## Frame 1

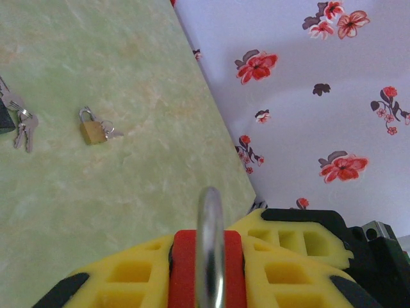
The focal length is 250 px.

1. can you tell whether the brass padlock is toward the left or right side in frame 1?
left
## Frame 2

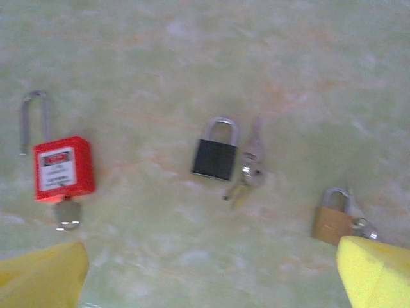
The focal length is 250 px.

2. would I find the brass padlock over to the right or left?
right
